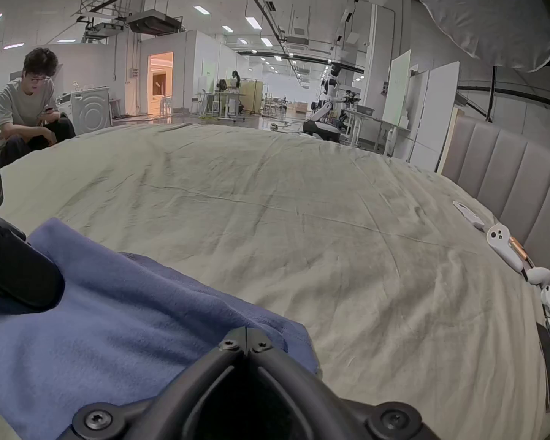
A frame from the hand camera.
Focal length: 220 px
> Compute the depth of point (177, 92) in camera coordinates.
561.4 cm
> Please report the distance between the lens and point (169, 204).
29.1 cm
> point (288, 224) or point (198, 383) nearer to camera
Point (198, 383)
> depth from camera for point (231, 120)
504.1 cm
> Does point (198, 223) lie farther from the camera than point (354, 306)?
Yes
